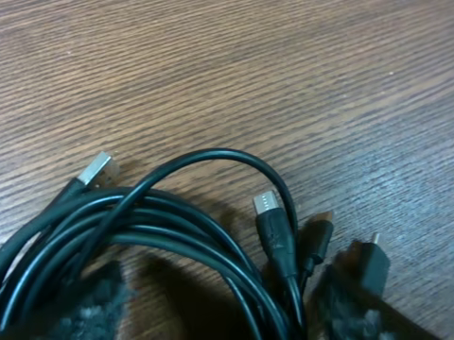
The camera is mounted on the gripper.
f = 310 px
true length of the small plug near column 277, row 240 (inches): 1.1
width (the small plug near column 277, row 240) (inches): 0.4
